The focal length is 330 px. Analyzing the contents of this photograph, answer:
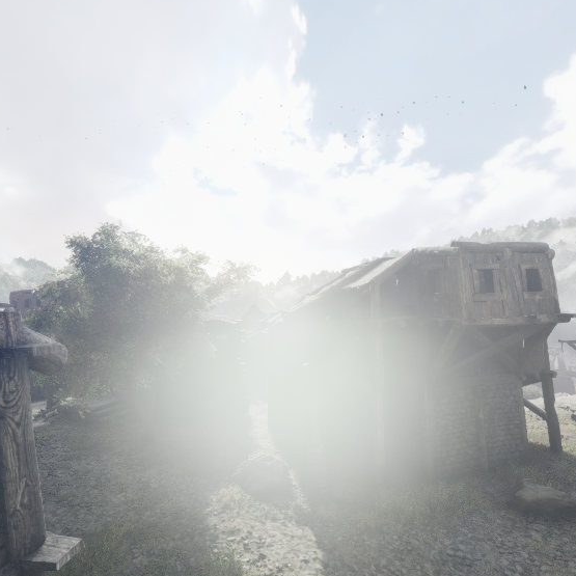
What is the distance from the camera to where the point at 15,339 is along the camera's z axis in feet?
14.9

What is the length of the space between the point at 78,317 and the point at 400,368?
1535 cm

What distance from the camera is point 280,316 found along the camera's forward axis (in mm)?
17680

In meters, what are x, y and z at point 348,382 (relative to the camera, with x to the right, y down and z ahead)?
(2.88, 4.62, 15.93)

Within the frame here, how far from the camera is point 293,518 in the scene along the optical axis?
1075cm

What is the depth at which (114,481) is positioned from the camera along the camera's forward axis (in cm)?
1274

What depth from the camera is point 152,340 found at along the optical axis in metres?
15.7

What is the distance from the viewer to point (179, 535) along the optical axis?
31.6 feet

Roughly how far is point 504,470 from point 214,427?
49.5ft

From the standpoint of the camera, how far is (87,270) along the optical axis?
14947 mm

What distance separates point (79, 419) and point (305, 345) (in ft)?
53.6

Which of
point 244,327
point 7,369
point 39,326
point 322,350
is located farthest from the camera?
point 244,327

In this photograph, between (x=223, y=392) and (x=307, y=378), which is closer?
(x=307, y=378)

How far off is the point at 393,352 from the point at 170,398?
15.5 m

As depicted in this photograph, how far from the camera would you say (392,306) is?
22506 mm

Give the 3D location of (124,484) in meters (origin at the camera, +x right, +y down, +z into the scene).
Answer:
(-6.45, 7.75, 12.48)

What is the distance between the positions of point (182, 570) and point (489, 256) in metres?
14.5

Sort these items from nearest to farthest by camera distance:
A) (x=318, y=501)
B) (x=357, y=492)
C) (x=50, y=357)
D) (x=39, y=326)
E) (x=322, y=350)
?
(x=50, y=357), (x=318, y=501), (x=357, y=492), (x=39, y=326), (x=322, y=350)

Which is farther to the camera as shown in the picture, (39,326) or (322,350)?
(322,350)

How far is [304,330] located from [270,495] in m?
6.91

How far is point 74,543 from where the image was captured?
4565mm

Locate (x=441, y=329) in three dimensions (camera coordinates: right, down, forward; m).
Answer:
(6.74, 1.90, 14.82)

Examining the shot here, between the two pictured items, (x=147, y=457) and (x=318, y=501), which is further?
(x=147, y=457)
